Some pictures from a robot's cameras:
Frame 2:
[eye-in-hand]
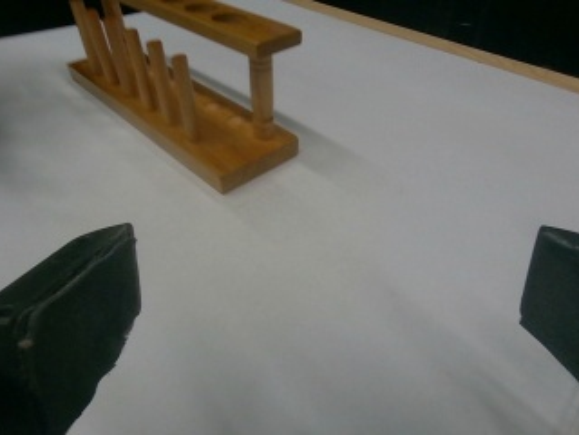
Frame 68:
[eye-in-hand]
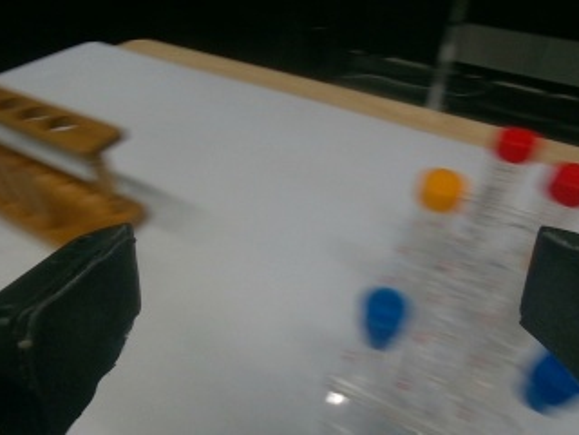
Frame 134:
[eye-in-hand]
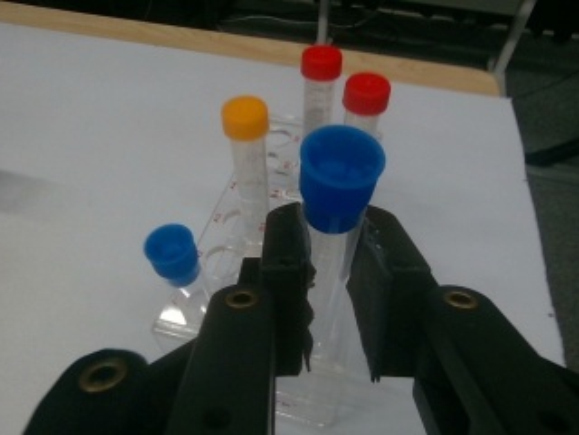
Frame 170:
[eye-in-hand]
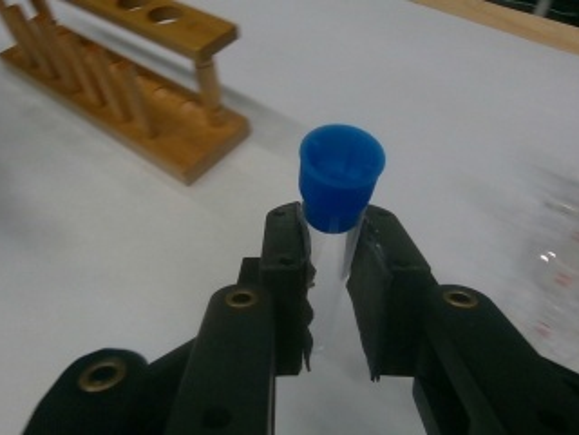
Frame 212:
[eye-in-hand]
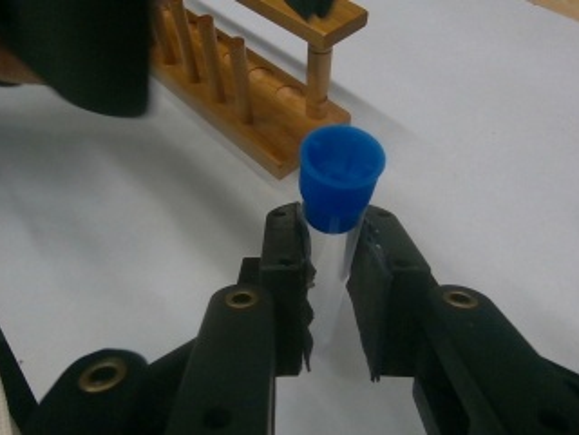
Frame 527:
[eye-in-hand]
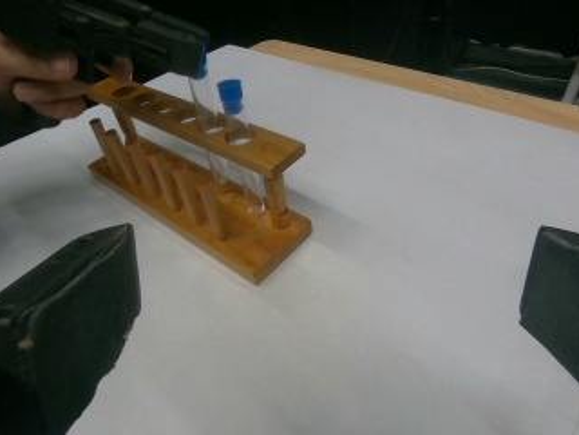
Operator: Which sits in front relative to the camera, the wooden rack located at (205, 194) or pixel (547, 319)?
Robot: Pixel (547, 319).
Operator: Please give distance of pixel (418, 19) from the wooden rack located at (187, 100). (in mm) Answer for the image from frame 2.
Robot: 1493 mm.
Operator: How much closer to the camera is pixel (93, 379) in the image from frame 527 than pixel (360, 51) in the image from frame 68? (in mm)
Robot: 2153 mm.
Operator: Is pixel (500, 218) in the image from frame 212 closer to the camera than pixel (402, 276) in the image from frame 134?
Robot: No.
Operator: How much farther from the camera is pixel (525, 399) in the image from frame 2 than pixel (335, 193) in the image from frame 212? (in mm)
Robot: 84 mm.
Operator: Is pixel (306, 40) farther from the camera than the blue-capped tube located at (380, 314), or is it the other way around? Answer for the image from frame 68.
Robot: Pixel (306, 40).
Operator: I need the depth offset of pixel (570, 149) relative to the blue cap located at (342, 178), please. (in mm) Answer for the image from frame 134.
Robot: 1121 mm.
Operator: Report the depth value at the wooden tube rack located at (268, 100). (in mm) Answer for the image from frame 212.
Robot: 274 mm.
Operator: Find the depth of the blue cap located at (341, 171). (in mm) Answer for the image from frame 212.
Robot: 73 mm.
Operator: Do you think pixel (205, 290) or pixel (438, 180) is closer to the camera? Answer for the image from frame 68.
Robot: Pixel (438, 180).
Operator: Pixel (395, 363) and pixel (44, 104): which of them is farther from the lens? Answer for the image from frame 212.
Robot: Pixel (44, 104).
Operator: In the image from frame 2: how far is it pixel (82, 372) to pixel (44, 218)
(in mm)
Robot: 198 mm.
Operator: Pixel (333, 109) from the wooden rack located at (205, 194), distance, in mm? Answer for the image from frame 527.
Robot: 249 mm.
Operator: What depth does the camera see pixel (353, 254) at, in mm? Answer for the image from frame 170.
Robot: 92 mm.
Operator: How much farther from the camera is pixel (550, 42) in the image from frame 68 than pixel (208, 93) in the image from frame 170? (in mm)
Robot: 1158 mm.
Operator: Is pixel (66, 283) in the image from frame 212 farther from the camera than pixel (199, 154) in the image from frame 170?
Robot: No.
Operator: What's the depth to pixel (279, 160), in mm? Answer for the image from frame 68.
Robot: 401 mm.
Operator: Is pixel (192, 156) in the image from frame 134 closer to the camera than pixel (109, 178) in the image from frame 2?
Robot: No.
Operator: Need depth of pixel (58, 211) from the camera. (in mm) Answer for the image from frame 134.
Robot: 292 mm.
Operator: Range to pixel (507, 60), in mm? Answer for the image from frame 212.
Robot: 328 mm.
